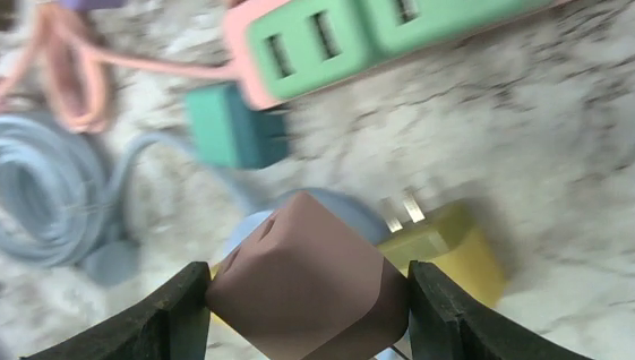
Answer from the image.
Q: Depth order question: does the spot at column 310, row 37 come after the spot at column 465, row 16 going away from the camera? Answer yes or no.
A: yes
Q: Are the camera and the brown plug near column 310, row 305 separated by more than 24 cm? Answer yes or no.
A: no
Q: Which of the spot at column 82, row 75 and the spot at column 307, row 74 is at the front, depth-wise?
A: the spot at column 307, row 74
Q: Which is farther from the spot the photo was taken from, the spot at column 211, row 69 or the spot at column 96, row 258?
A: the spot at column 96, row 258
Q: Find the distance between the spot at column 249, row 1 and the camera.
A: around 20.8 cm
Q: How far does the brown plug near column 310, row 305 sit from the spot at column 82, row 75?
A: around 28.4 cm
